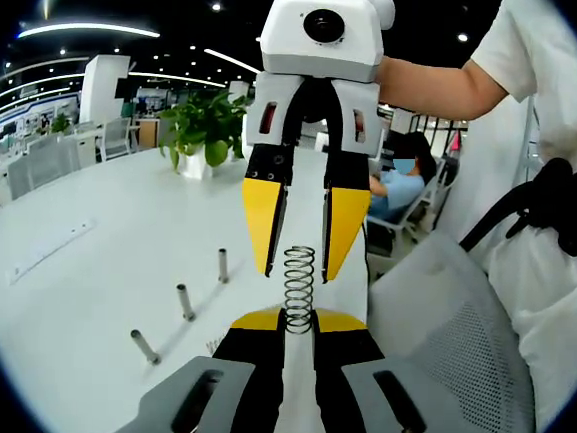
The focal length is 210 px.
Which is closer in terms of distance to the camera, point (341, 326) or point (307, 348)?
point (341, 326)

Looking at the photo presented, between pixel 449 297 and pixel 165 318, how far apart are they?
359 mm

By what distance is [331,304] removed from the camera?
302mm

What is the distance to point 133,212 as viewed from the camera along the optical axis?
416mm

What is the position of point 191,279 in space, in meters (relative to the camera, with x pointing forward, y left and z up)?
(0.293, 0.150, -0.097)

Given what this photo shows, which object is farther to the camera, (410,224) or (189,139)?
(410,224)

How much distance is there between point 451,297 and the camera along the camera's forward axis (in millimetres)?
186

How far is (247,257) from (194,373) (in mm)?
326

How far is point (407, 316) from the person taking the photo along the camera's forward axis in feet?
0.76

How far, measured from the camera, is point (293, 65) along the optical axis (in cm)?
10.6

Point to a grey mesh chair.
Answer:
[465,353]

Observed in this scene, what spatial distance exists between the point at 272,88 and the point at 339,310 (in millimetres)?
297

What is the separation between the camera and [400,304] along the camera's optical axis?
25.5 cm

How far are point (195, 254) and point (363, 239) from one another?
0.39 m

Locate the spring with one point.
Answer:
(299, 282)

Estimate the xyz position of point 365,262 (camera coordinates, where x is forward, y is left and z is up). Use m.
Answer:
(0.416, -0.161, -0.096)

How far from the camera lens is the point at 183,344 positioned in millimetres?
195

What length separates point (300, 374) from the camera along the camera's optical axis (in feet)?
0.63

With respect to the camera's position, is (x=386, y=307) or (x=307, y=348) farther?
(x=386, y=307)
